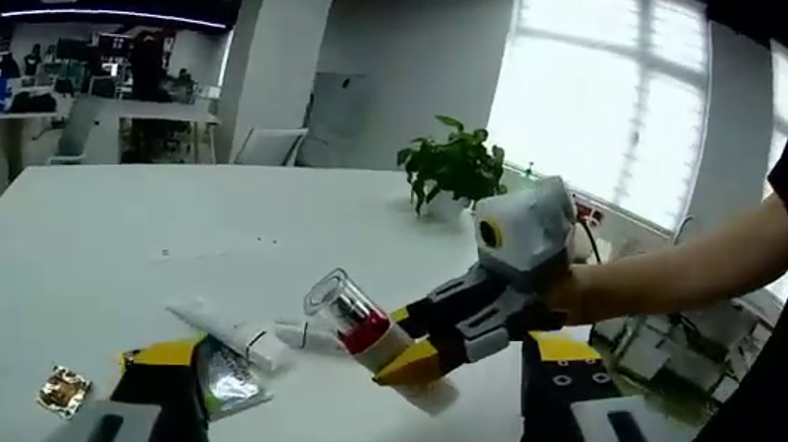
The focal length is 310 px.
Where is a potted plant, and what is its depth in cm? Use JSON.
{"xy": [453, 172], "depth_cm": 92.7}
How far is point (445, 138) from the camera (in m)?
2.66
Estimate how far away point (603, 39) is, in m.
1.64
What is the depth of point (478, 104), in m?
2.45
